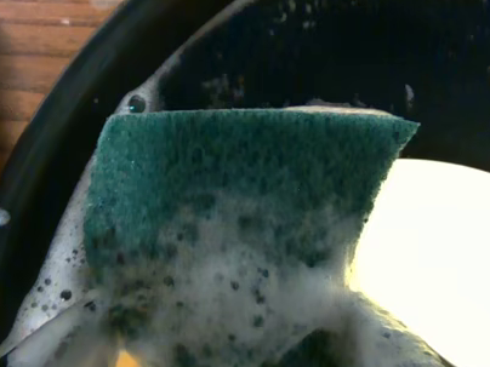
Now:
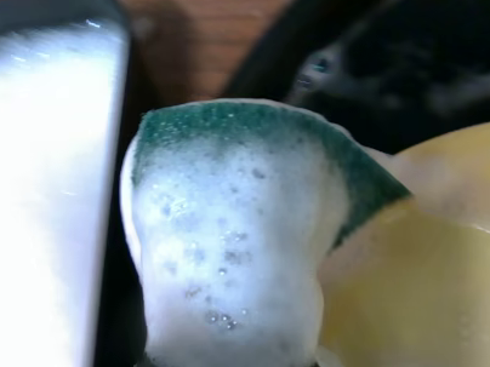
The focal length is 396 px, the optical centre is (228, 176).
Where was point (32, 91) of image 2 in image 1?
out of view
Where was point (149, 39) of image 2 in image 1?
out of view
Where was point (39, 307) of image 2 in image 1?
out of view
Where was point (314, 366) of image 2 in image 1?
on the gripper
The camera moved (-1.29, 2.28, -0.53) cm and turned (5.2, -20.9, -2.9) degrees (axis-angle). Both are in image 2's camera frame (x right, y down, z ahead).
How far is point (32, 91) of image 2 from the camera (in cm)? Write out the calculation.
Same point in image 1: out of view, so can't triangulate
Depth by eye ≈ 13.7 cm
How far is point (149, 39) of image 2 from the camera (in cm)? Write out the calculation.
Same point in image 1: out of view, so can't triangulate
Depth by eye ≈ 16.7 cm
